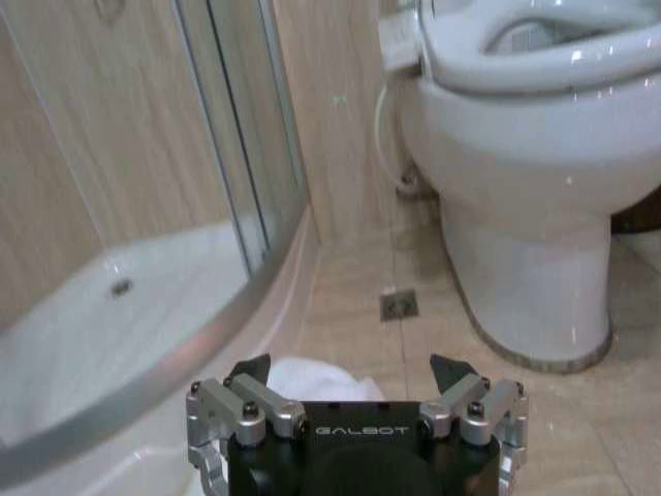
The towel @ <315, 379> sits 56.7 centimeters from the camera.
The spot at <303, 330> sits 94.2 centimeters from the camera.
The spot at <163, 292> sits 105.5 centimeters from the camera.
The spot at <104, 324> sits 99.0 centimeters from the camera.
The spot at <278, 257> sits 86.9 centimeters from the camera.
The spot at <221, 216> sits 124.5 centimeters from the camera.
